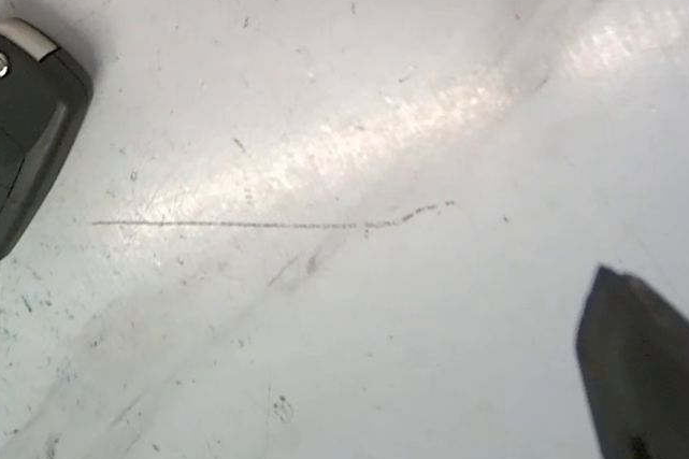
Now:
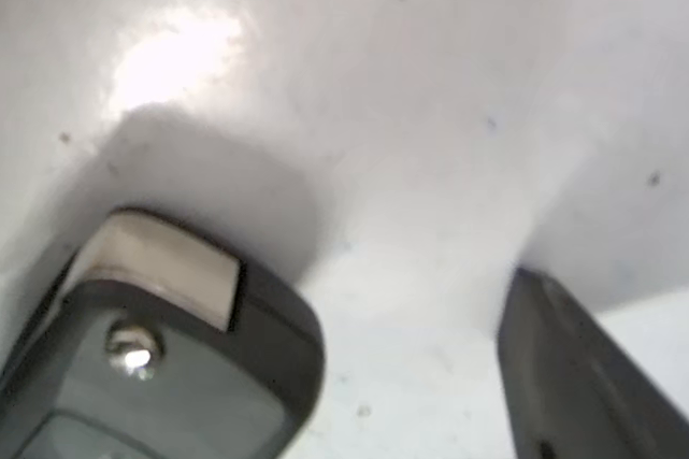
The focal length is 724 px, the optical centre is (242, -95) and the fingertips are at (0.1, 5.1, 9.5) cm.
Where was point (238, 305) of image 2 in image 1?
[48, 55]
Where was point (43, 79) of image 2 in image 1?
out of view
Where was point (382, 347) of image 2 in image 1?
[138, 128]
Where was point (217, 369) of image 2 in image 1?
[33, 78]
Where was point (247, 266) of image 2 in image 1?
[62, 50]
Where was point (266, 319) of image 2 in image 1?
[60, 65]
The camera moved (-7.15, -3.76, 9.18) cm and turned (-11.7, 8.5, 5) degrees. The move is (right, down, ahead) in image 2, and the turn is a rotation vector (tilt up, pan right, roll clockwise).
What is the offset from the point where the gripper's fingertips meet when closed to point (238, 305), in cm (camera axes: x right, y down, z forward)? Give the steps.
In image 1: (48, 55)
Lens distortion: small
With the camera's turn undone = (48, 55) rotated by (11.7, -8.5, -5) degrees = (-59, -70)
Parallax in y = -70 − 305 = -375 px
Pixels from centre = -70 − (-95) = 25 px
Depth = (focal length × move down − pixels from centre × move ahead) ÷ parallax = (724 × (-3.76) − 25 × 9.18) ÷ (-375) = (-2722.24 − 229.5) ÷ (-375) = -2951.74 ÷ (-375) = 7.9 cm
Right of the camera ≈ 0.0 cm
Down from the camera ≈ 4.1 cm
From the fingertips = (right, down, depth) − fingertips = (0.0, 4.1, 7.9) − (0.1, 5.1, 9.5) = (-0.1, -1.0, -1.6) cm
If I closed now, would that point be between the fingertips? maybe
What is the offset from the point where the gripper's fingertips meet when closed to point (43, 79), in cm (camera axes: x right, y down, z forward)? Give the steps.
In image 1: out of view, so can't triangulate
Depth by eye ≈ 8.4 cm
Right of the camera = (x − centre x) × depth ÷ focal length = (43 − 242) × 8.4 ÷ 724 = -2.3 cm
Down from the camera = (y − centre y) × depth ÷ focal length = (79 − (-95)) × 8.4 ÷ 724 = 2.0 cm
From the fingertips = (right, down, depth) − fingertips = (-2.3, 2.0, 8.4) − (0.1, 5.1, 9.5) = (-2.4, -3.1, -1.1) cm
If I closed now, would that point be between the fingertips? no
